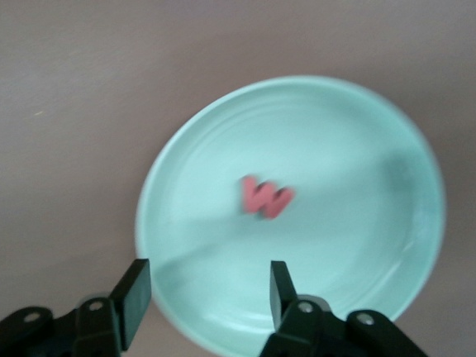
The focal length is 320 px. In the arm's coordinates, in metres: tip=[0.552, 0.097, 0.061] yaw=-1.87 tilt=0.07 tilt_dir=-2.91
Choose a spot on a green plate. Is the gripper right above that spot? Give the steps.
Green plate: at (358, 233)
Spot straight below the gripper: (213, 230)
Error right in the image ≈ 0.104 m
Error up in the image ≈ -0.006 m
Image right, in the arm's axes = (cos(yaw), sin(yaw)) = (cos(-1.87), sin(-1.87)) = (-0.295, -0.956)
Image up, in the arm's axes = (-sin(yaw), cos(yaw)) = (0.956, -0.295)
Move = error right × image right + error up × image up = 0.104 × (-0.295, -0.956) + (-0.006) × (0.956, -0.295) = (-0.036, -0.098) m
New position = tip + move = (0.552, 0.097) + (-0.036, -0.098) = (0.516, -0.001) m
Length of the move = √((-0.036)² + (-0.098)²) = 0.104 m
Lined up (within 0.02 m)? 0.104 ≥ 0.02, so no
